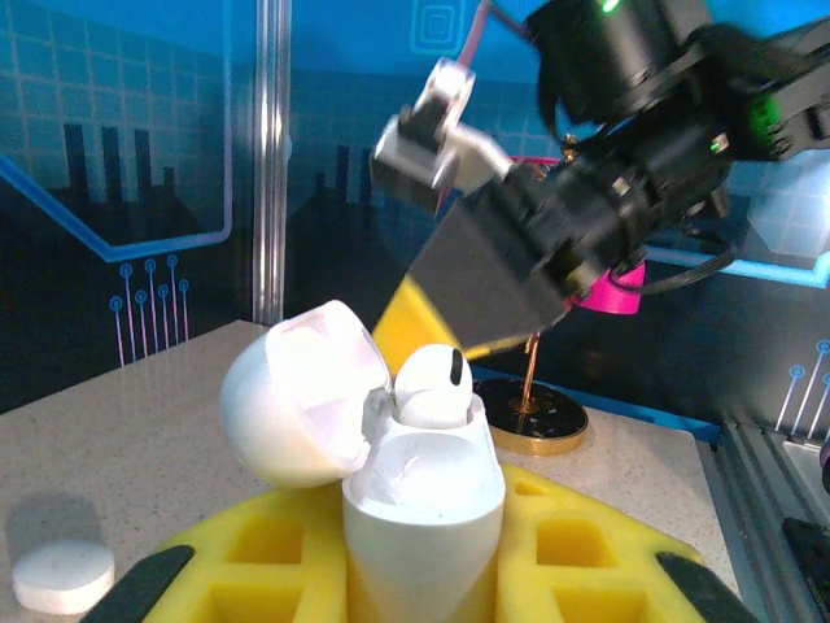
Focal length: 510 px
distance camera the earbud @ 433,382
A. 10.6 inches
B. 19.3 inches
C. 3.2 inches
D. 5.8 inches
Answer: C. 3.2 inches
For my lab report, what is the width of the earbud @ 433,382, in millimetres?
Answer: 12 millimetres.
